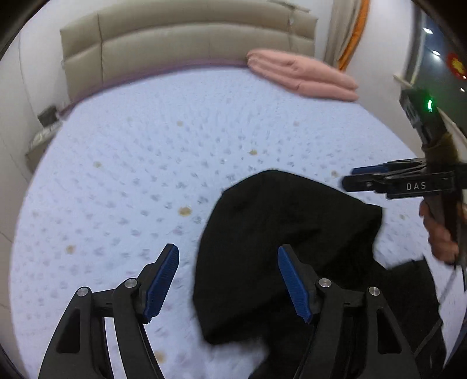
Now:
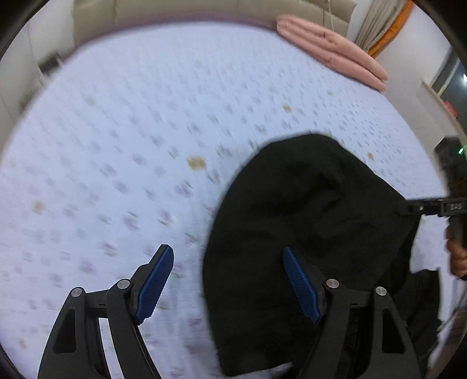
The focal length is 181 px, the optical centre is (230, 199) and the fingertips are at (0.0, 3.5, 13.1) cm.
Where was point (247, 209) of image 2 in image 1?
[225, 233]
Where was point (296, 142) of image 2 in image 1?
[256, 177]
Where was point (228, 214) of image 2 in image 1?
[210, 239]
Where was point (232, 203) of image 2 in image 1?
[211, 231]
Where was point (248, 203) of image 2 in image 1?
[226, 228]
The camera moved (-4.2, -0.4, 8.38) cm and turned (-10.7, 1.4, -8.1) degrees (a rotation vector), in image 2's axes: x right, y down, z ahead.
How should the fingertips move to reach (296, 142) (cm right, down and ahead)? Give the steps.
Same point in image 1: (256, 177)
Lens distortion: too large to triangulate
Estimated depth ≈ 17.1 cm
Right of the camera ≈ 6.8 cm
Down from the camera ≈ -5.9 cm
From the fingertips = (right, down, depth) - fingertips = (6.8, -5.9, 17.1) - (0.0, 3.5, 13.1) = (6.8, -9.4, 4.0) cm
Between the fingers? no
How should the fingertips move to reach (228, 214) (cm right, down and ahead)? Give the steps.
Same point in image 1: (210, 239)
Lens distortion: too large to triangulate
Estimated depth ≈ 14.4 cm
Right of the camera = (x - centre x) × depth / focal length = (228 - 230) × 14.4 / 181 = -0.2 cm
Down from the camera = (y - centre y) × depth / focal length = (214 - 199) × 14.4 / 181 = 1.2 cm
From the fingertips = (right, down, depth) - fingertips = (-0.2, 1.2, 14.4) - (0.0, 3.5, 13.1) = (-0.2, -2.3, 1.3) cm
Between the fingers? no
